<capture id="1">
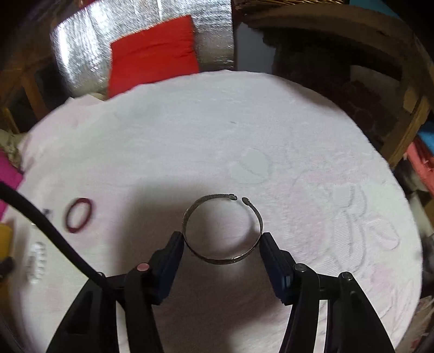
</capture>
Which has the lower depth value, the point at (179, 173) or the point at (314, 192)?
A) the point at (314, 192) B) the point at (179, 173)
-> A
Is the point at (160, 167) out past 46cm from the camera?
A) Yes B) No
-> B
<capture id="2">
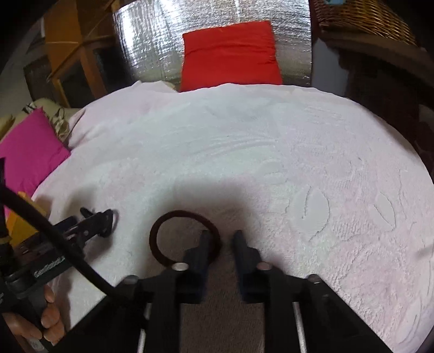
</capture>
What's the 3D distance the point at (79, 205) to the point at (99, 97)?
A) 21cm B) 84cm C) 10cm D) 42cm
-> B
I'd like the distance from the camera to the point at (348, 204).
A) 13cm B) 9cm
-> A
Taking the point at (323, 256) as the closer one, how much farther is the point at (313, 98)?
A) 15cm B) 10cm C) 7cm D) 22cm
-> D
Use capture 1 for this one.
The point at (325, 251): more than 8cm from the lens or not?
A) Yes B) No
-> A
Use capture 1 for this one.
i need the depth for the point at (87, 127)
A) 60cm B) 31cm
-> B
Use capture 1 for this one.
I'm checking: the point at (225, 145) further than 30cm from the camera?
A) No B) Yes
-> A
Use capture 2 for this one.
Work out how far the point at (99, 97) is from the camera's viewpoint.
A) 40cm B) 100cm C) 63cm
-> C
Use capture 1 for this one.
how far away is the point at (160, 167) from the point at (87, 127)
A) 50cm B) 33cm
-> B
